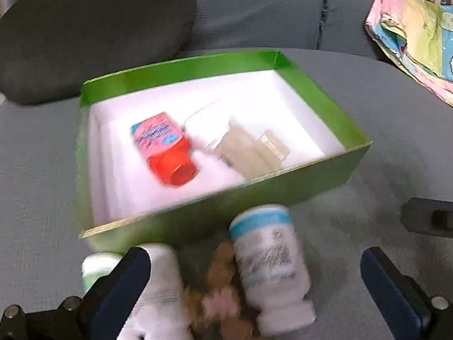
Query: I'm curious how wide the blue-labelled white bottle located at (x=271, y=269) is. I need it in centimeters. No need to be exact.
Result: 4 centimeters
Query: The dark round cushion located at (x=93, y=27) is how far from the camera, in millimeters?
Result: 235 millimeters
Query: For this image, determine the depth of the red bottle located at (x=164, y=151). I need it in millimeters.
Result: 203 millimeters
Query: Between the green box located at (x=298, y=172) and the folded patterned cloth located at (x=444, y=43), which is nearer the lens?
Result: the green box
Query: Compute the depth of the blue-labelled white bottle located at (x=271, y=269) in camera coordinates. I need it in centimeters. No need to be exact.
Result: 15 centimeters
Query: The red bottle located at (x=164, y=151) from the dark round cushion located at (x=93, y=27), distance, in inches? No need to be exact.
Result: 9 inches
